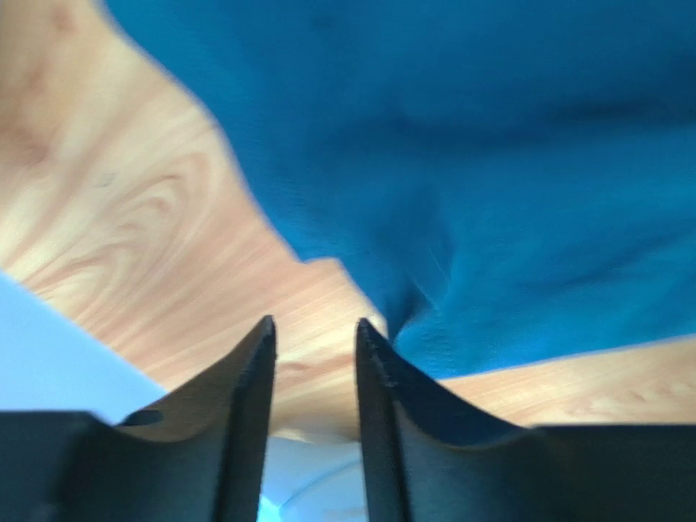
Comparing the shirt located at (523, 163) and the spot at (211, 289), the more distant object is the spot at (211, 289).
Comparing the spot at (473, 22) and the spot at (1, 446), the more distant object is the spot at (473, 22).
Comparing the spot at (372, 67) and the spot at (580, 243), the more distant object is the spot at (580, 243).
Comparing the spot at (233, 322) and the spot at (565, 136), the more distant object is the spot at (233, 322).
